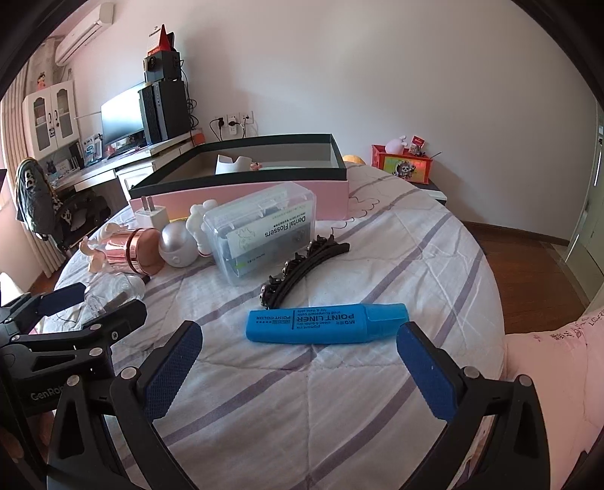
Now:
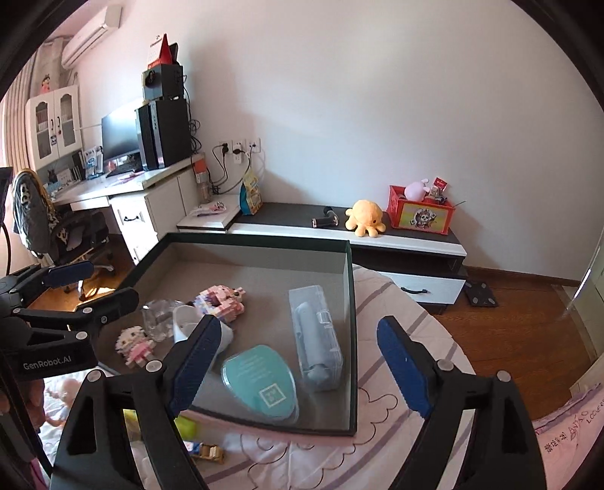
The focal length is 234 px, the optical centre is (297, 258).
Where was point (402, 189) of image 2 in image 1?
[383, 147]
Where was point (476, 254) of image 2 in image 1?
[459, 206]
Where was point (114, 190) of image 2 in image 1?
[121, 162]
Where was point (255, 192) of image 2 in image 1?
hidden
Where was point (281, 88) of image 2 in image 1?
[269, 67]
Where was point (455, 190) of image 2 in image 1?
[433, 148]
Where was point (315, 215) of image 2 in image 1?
hidden
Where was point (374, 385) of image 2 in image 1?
[360, 194]
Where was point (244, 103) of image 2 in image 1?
[237, 81]
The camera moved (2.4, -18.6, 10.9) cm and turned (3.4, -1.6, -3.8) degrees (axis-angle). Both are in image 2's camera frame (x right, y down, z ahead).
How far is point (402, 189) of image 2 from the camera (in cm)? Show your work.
In image 1: (383, 147)
Lens distortion: too large to triangulate
Depth by eye: about 114.7 cm
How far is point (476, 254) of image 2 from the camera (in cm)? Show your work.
In image 1: (459, 206)
Lens distortion: too large to triangulate
Depth by eye: about 129.4 cm
